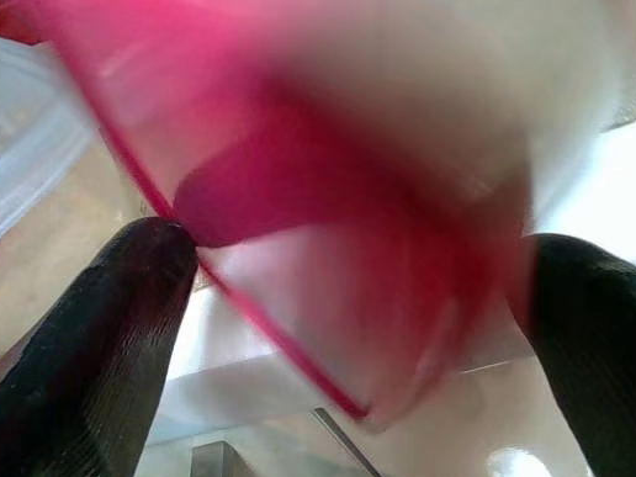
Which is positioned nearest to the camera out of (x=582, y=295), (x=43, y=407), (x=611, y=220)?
(x=43, y=407)

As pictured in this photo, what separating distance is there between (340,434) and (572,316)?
132mm

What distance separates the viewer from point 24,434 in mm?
54

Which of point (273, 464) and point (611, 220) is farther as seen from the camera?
point (273, 464)

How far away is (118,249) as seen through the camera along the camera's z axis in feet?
0.26

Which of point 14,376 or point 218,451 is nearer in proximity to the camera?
point 14,376

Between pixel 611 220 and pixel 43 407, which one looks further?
pixel 611 220

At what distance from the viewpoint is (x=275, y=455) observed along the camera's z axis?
20.7cm

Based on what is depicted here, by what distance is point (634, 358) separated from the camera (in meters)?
0.07

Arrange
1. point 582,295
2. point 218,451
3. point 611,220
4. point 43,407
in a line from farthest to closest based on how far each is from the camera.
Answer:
point 218,451 > point 611,220 > point 582,295 > point 43,407

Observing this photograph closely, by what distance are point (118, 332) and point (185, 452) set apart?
0.488ft

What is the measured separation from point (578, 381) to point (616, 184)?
6.1cm

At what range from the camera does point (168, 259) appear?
0.280 feet

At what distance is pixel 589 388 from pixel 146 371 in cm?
6.8

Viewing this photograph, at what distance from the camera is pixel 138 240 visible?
0.277ft

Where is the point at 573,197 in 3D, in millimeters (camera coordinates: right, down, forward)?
(60, -10, 116)

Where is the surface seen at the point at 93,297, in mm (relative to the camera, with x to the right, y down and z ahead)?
(-31, 8, 69)

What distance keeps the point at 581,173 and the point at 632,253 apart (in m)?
0.02

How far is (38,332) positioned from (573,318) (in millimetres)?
79

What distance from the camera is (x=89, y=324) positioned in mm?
65

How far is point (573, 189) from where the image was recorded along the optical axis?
0.12 metres

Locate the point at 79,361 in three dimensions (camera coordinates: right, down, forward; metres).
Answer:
(-0.029, 0.015, 0.061)

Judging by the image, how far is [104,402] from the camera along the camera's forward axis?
6.4cm
